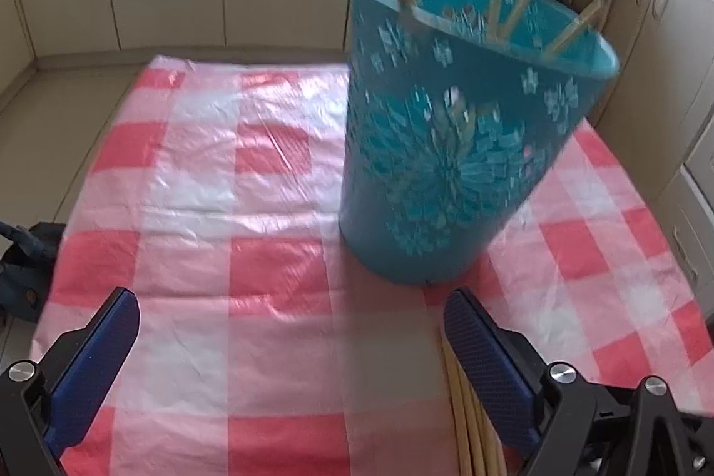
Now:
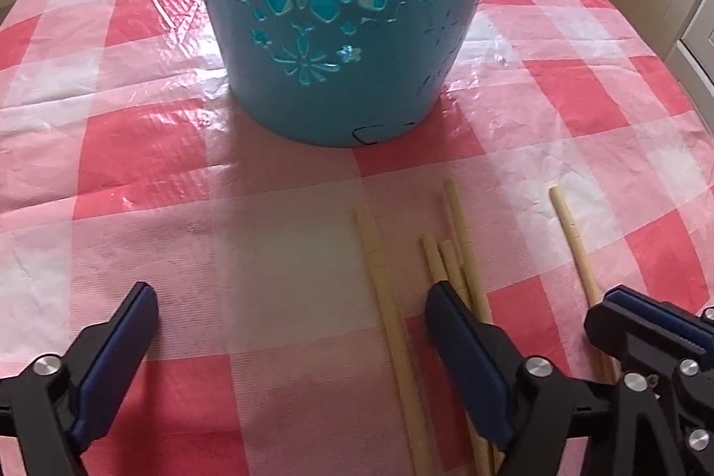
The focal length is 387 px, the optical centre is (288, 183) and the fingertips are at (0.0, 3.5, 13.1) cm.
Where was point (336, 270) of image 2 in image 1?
[411, 365]
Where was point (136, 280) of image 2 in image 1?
[282, 363]
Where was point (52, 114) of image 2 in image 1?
[197, 225]
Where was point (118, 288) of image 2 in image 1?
[267, 368]
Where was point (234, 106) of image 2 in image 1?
[343, 247]
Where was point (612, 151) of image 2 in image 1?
[592, 291]
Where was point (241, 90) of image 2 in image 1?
[356, 241]
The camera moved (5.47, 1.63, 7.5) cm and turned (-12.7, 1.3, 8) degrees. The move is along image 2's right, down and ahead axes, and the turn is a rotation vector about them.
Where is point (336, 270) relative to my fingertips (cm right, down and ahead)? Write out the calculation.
Same point in image 1: (411, 365)
Lens distortion: too large to triangulate
Depth by eye: about 12.5 cm
Right of the camera = (x - centre x) * depth / focal length = (336 - 288) * 12.5 / 387 = 1.6 cm
Down from the camera = (y - centre y) * depth / focal length = (270 - 183) * 12.5 / 387 = 2.8 cm
From the fingertips = (right, down, depth) - fingertips = (1.6, 2.8, 12.5) - (0.0, 3.5, 13.1) = (1.6, -0.7, -0.6) cm
Between the fingers? yes
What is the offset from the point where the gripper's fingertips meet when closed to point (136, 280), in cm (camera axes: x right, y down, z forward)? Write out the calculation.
Same point in image 1: (282, 363)
Lens distortion: too large to triangulate
Depth by eye: about 12.3 cm
Right of the camera: about -5.3 cm
Down from the camera: about 3.4 cm
From the fingertips = (right, down, depth) - fingertips = (-5.3, 3.4, 12.3) - (0.0, 3.5, 13.1) = (-5.3, -0.1, -0.8) cm
Between the fingers? no
